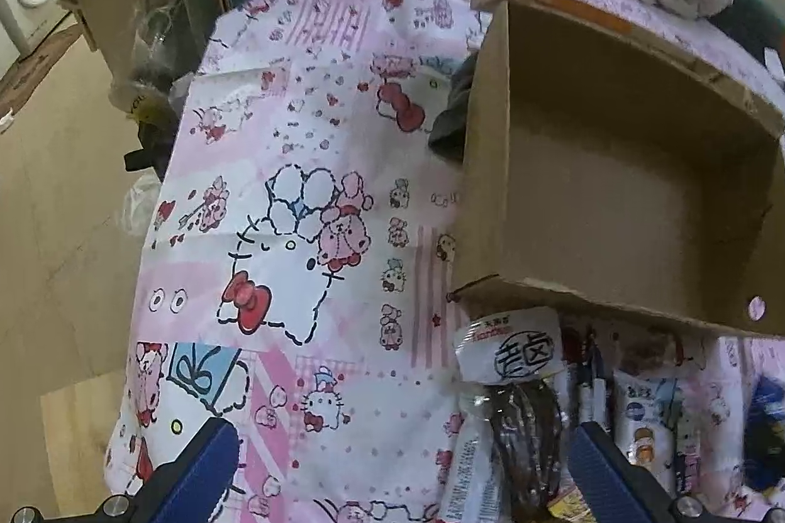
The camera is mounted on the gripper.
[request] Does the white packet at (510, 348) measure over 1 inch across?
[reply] Yes
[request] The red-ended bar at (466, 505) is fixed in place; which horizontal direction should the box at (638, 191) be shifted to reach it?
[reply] Left
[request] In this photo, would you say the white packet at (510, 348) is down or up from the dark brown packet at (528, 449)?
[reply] Up
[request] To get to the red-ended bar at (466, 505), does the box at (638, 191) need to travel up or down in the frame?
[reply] Down
